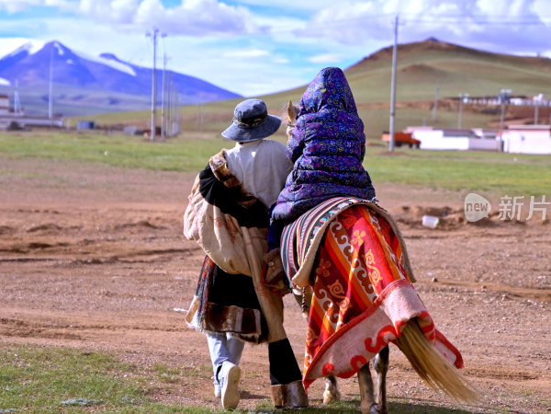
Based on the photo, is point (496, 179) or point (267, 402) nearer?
point (267, 402)

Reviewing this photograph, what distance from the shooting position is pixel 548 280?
37.2 feet

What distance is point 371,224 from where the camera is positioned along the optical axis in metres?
5.13

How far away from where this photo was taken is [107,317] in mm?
8479

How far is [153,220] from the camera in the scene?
52.6ft

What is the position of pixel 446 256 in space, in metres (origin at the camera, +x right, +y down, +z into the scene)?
(2.52, 0.72, 12.75)

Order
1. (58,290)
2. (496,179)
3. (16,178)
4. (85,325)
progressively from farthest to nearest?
(496,179), (16,178), (58,290), (85,325)

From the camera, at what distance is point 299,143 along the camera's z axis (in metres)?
5.48

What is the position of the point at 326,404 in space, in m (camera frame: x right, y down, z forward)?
(0.34, 1.30, 5.77)

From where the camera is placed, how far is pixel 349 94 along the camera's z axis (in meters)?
5.50

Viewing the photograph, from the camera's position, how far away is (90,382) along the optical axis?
584 cm

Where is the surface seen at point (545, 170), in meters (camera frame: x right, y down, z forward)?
(11.84, -1.59, 37.90)

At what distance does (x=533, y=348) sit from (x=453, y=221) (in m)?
9.12

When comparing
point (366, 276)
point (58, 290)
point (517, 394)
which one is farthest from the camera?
point (58, 290)

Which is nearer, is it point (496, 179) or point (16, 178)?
point (16, 178)

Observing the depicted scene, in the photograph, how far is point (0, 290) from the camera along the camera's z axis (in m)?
9.67

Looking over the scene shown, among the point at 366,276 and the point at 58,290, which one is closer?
the point at 366,276

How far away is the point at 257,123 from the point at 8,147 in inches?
1363

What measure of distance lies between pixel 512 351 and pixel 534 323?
4.79 feet

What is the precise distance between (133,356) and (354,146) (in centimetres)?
257

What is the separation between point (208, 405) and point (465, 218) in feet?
39.3

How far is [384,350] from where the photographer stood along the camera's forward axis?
16.6 ft

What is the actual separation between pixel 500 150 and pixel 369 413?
7698cm
